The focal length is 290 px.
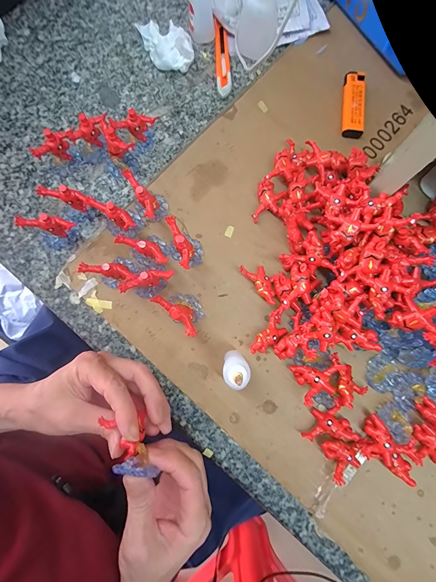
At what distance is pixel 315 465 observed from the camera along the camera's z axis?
280mm

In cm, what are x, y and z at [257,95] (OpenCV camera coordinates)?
(4.8, -23.6, 35.1)

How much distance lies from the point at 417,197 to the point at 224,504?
0.44 meters

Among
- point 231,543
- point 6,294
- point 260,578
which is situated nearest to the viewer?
point 260,578

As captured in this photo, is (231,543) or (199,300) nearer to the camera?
(199,300)

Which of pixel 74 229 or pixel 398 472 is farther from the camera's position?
pixel 74 229

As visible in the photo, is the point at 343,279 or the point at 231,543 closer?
the point at 343,279

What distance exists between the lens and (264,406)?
0.949ft

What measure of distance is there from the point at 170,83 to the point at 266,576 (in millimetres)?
1006

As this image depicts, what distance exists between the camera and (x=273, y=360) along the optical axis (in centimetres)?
29.7

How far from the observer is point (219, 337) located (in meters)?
0.30

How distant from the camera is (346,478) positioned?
278 millimetres

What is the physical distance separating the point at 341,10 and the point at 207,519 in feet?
1.90

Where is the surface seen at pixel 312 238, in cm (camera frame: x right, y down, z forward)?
(9.2, -5.1, 28.1)

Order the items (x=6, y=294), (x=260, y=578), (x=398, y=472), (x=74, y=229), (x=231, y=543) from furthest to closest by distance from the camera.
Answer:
(x=6, y=294), (x=231, y=543), (x=260, y=578), (x=74, y=229), (x=398, y=472)

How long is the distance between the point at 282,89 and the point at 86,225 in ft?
0.94

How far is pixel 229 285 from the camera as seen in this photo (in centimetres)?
30.9

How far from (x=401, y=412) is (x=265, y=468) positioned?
143 mm

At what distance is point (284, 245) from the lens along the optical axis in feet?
1.04

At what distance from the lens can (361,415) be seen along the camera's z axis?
28.7 cm

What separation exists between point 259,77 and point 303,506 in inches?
18.76

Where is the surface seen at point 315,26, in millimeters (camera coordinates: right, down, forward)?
(123, -334, 367)

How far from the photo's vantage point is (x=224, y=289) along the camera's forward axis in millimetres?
308
